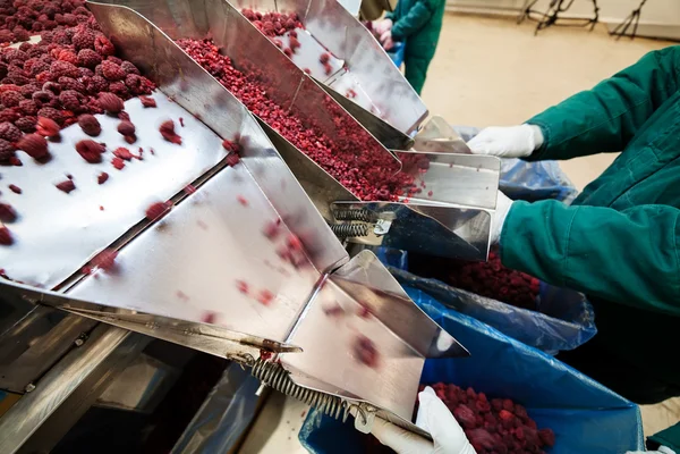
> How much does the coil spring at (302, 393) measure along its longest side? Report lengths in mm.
About 159 millimetres
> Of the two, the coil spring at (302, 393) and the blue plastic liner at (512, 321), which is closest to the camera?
The coil spring
